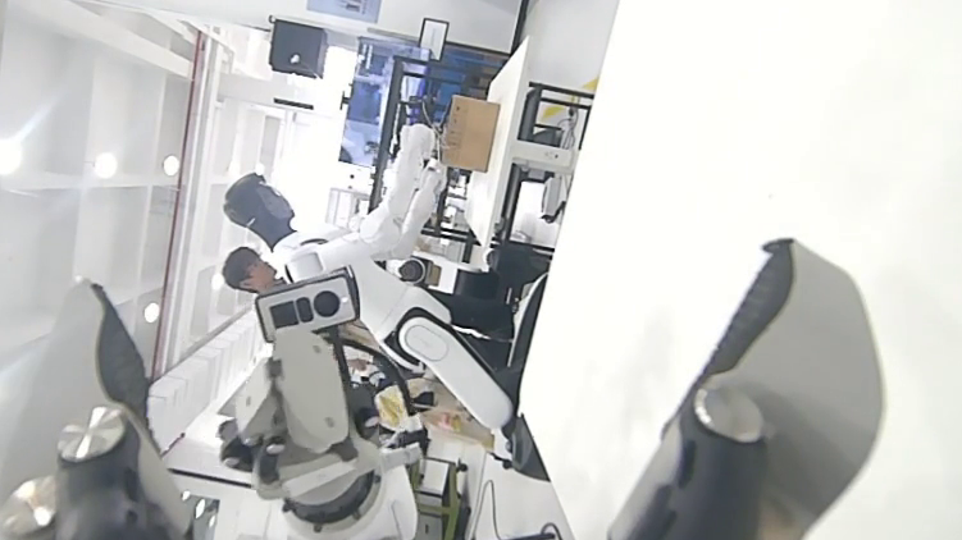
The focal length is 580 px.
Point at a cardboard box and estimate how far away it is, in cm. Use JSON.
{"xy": [469, 131], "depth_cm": 189.9}
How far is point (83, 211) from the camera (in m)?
4.173
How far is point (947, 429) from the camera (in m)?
0.175
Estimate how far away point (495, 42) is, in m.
5.231
